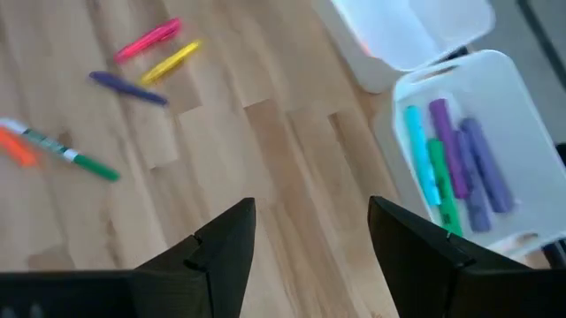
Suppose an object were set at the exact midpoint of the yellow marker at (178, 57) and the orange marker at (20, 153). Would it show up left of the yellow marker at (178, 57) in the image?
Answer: Yes
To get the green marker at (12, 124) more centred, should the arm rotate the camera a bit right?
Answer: No
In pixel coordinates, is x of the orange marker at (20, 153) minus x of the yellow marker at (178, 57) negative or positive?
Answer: Negative
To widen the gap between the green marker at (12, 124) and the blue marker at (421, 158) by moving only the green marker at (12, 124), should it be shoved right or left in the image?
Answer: Left
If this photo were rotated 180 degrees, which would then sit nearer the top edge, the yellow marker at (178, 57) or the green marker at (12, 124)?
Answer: The green marker
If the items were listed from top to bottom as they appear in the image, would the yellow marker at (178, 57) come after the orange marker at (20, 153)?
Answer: No
